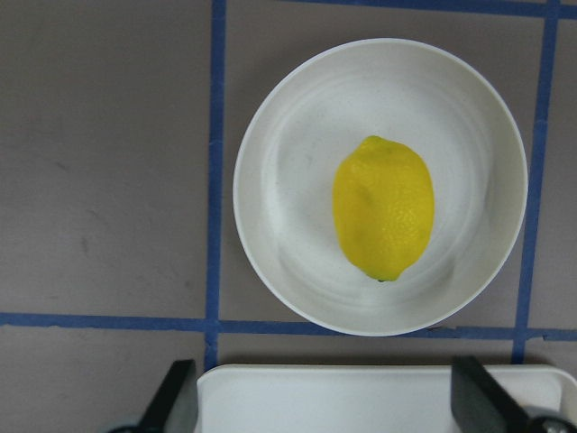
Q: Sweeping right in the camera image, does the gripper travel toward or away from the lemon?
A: Toward
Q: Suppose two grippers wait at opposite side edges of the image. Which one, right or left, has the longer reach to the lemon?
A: Left
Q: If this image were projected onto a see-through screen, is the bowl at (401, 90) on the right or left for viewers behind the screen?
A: Left
